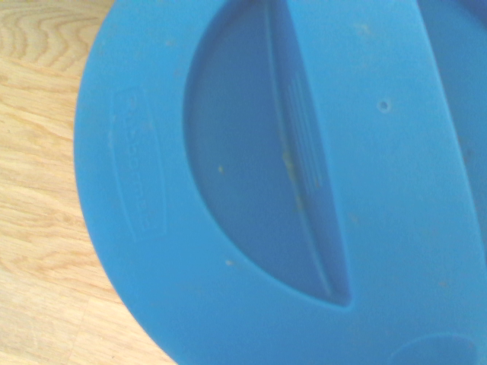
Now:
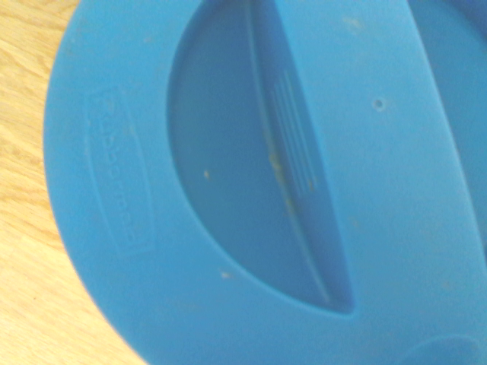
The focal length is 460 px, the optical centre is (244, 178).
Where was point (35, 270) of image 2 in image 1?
[108, 329]
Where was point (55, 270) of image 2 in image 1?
[127, 325]
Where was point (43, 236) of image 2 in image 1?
[109, 295]
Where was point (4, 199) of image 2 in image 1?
[65, 266]
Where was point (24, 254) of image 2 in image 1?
[95, 315]
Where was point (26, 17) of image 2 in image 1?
[49, 87]
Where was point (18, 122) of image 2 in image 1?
[63, 189]
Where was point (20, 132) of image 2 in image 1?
[66, 199]
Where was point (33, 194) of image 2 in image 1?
[92, 256]
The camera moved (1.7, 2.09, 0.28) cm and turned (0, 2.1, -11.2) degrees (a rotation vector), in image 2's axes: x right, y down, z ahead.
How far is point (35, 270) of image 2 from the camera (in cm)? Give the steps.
Match in image 1: (108, 329)
Lens distortion: small
Without the rotation = (108, 329) rotated by (0, -2.1, 11.2) degrees = (62, 300)
Disparity in y = 300 - 270 = 30 px
Pixels from centre = 300 - 178 = 122 px
Depth = (focal length · move down - pixels from centre · move ahead) / disparity = (460 · 2.09 - 122 · 0.28) / 30 = (961.4 - 34.16) / 30 = 927.24 / 30 = 30.9 cm
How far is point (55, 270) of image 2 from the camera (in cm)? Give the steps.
Match in image 1: (127, 325)
Lens distortion: small
Without the rotation = (127, 325) rotated by (0, -2.1, 11.2) degrees = (82, 299)
Disparity in y = 299 - 270 = 29 px
Pixels from centre = 299 - 178 = 121 px
Depth = (focal length · move down - pixels from centre · move ahead) / disparity = (460 · 2.09 - 121 · 0.28) / 29 = (961.4 - 33.88) / 29 = 927.52 / 29 = 32.0 cm
